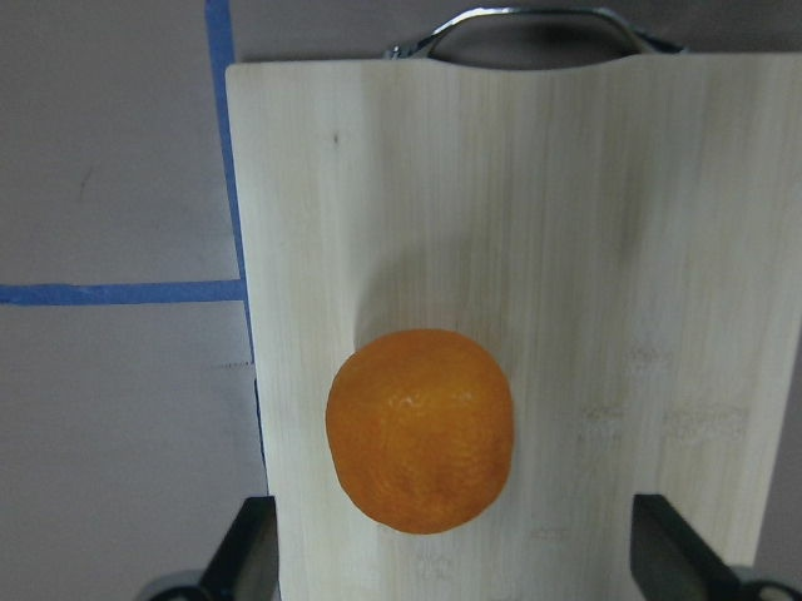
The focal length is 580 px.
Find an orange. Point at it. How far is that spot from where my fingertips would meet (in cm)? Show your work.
Where the fingertips would meet: at (449, 510), depth ≈ 16.0 cm
Orange: at (419, 410), depth ≈ 19.4 cm
Forward = object depth - fingertip depth = 19.4 - 16.0 = 3.4 cm
Right of the fingertips ≈ -0.8 cm
Down from the fingertips ≈ -2.1 cm
Distance = √(forward² + right² + down²) = √(3.4² + (-0.8)² + (-2.1)²) = 4.1 cm
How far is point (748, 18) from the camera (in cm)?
21.2
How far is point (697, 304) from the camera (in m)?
0.232
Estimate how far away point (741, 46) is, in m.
0.215
